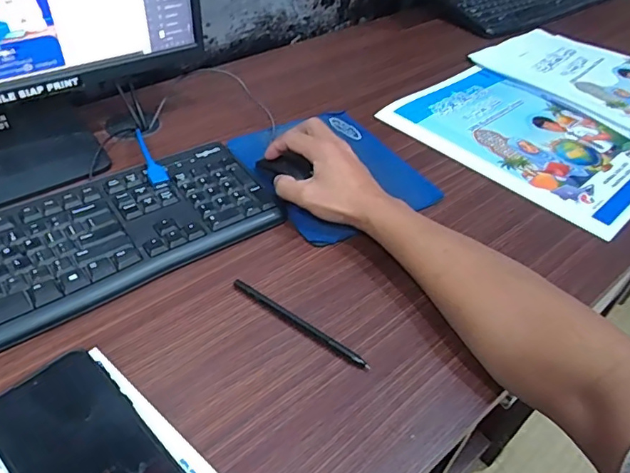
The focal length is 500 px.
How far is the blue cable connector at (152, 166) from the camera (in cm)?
54.0
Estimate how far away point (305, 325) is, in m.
0.418
